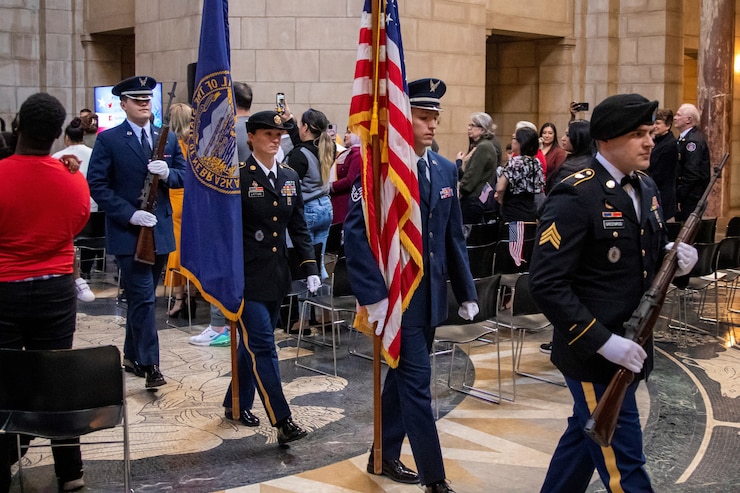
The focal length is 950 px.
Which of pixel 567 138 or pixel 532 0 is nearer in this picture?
pixel 567 138

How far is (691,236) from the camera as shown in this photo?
3701mm

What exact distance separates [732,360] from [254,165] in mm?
4398

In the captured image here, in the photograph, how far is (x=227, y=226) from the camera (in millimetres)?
5602

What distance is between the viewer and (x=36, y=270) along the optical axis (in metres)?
4.57

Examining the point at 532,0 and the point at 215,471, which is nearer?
the point at 215,471

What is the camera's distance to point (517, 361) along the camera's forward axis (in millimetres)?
7539

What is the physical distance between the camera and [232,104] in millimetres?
5863

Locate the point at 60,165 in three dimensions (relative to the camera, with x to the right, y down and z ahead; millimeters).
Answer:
(-1507, -394, 4648)

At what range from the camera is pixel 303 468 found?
5141mm

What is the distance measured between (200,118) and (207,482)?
7.36 feet

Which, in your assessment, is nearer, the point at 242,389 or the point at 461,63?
the point at 242,389

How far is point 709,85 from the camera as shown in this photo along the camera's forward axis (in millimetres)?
14734

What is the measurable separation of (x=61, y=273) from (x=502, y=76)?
13984 mm

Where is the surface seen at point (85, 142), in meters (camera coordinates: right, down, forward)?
(-3.61, -1.32, 12.11)

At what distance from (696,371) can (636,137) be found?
4327 mm

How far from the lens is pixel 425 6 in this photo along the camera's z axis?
45.7 feet

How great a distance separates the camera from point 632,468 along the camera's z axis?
349 centimetres

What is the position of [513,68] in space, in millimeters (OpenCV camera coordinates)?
(2636, -3270, 17531)

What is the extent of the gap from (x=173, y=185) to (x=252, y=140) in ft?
4.31

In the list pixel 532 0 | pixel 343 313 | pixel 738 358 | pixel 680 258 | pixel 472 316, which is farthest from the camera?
pixel 532 0

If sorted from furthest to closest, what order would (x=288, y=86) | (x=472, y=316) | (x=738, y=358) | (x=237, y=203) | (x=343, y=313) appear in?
(x=288, y=86)
(x=343, y=313)
(x=738, y=358)
(x=237, y=203)
(x=472, y=316)

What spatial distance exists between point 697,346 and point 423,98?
15.0ft
